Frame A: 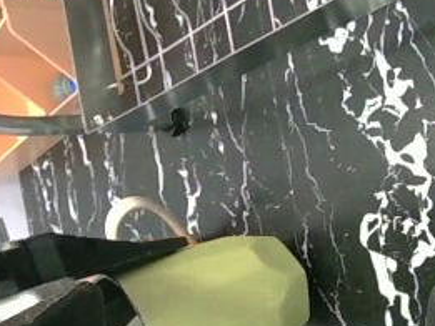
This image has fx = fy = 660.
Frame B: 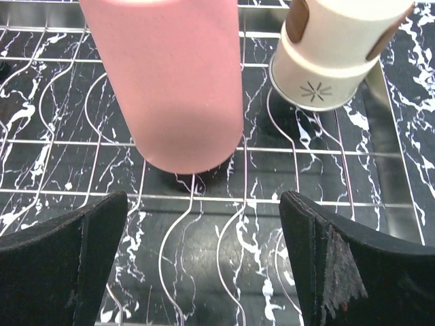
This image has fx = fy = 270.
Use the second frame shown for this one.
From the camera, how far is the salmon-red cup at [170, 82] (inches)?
Approximately 5.0 in

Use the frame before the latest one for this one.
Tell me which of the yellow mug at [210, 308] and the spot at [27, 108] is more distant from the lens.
The spot at [27, 108]

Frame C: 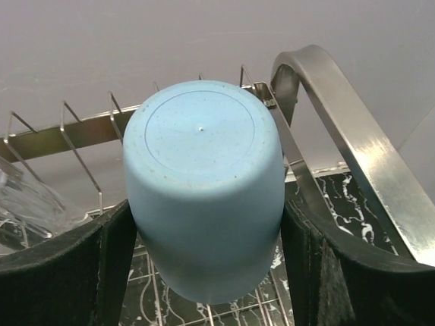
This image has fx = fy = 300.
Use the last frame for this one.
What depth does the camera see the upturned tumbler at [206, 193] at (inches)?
Approximately 3.8 in

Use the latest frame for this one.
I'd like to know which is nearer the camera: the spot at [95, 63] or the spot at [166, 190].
The spot at [166, 190]

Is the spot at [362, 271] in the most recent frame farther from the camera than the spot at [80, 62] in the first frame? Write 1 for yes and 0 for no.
0

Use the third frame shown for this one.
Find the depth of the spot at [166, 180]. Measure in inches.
Approximately 3.8 in

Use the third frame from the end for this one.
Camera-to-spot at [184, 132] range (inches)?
Approximately 20.2 in

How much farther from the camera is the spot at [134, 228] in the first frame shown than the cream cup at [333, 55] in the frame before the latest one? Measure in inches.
16.3 in

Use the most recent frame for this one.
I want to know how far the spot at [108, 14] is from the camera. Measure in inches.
Approximately 12.0 in

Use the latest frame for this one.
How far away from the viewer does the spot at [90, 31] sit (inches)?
Approximately 12.5 in

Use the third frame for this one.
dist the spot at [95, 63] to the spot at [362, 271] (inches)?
Approximately 14.0 in

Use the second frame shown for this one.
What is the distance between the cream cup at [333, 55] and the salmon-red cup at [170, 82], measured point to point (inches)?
Approximately 4.3 in

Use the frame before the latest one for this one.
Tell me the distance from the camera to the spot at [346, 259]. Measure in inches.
Approximately 3.1 in

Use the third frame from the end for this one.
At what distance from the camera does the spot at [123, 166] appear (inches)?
Approximately 23.7 in

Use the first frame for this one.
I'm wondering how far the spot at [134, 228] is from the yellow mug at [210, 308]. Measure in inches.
Approximately 9.8 in

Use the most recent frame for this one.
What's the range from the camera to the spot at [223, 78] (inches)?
Approximately 15.4 in

